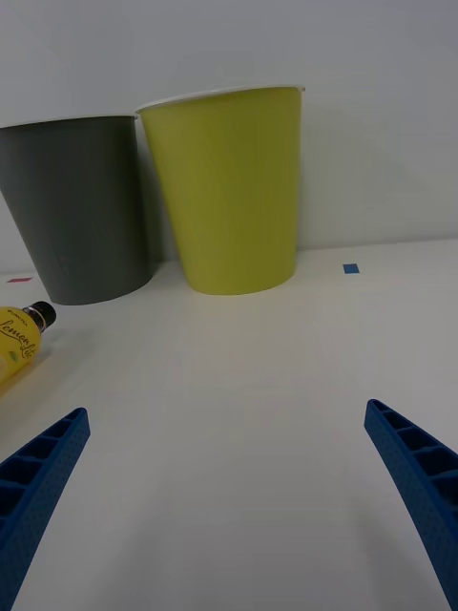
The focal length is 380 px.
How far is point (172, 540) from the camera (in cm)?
19.3
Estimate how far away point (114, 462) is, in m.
0.247
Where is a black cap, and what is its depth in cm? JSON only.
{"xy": [47, 310], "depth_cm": 40.8}
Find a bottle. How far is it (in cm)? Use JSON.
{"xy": [19, 336], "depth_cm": 35.0}
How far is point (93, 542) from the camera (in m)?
0.197
